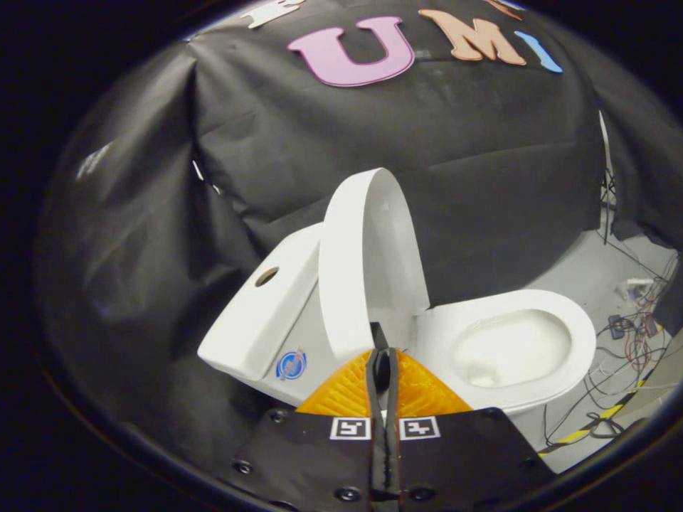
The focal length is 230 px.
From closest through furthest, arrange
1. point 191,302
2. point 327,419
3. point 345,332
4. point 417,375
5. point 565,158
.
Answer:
point 327,419 < point 417,375 < point 345,332 < point 191,302 < point 565,158

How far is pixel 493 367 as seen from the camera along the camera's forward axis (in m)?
0.442

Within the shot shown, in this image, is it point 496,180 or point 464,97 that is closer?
point 464,97

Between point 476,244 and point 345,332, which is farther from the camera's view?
point 476,244

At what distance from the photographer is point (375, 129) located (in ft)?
1.691

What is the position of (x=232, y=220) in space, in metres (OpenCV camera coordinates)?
(-0.289, -0.107, 0.558)

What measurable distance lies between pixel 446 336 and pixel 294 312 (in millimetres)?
339

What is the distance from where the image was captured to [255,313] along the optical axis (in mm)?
273

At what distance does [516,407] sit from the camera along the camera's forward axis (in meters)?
0.216

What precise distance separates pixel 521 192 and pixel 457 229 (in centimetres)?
27.5

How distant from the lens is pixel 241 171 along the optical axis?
22.30 inches

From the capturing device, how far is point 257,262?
55.2 cm

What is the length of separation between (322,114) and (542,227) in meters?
0.874

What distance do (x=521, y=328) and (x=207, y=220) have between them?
32.11 inches

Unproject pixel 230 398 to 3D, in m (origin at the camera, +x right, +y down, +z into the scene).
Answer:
(-0.220, 0.282, 0.307)

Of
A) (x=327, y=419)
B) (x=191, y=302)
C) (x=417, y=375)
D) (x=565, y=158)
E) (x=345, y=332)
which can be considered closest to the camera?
(x=327, y=419)

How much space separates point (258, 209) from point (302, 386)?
53.0 cm

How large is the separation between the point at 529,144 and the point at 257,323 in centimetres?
86.4

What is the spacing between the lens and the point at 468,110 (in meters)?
0.448

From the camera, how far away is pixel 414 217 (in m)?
0.651

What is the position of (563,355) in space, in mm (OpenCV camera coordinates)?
(421, 228, 256)

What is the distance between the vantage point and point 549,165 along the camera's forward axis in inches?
19.48
